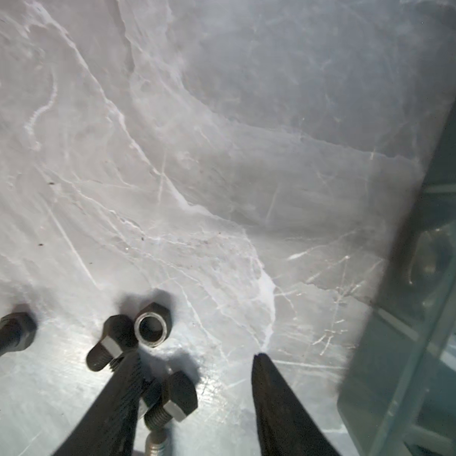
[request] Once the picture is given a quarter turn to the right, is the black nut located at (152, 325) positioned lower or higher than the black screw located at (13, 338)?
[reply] lower
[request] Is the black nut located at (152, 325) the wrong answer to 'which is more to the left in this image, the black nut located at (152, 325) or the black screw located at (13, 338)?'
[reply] yes
